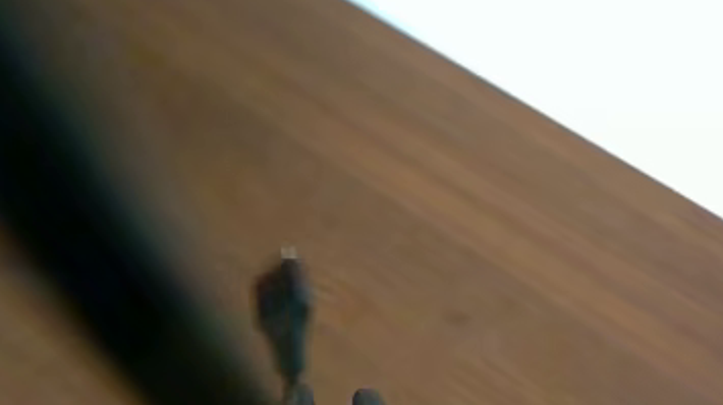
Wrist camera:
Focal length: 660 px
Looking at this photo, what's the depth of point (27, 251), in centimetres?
Point (27, 251) sits about 41.9 cm away.
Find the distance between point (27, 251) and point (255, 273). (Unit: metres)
About 0.147 m.
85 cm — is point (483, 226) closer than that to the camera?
yes
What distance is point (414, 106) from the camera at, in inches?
The depth is 20.9 in.
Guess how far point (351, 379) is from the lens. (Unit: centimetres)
41.5 cm.
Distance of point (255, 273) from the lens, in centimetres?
43.8 cm, roughly.
